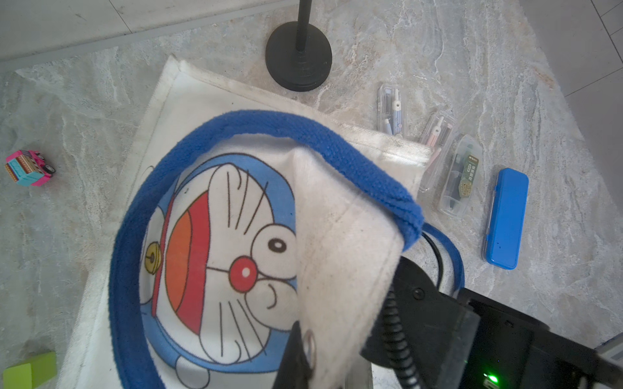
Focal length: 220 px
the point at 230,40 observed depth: 36.3cm
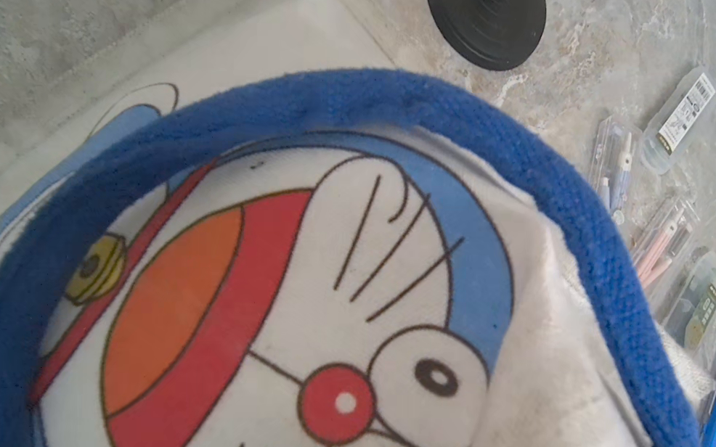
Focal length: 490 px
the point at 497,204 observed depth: 12.1cm
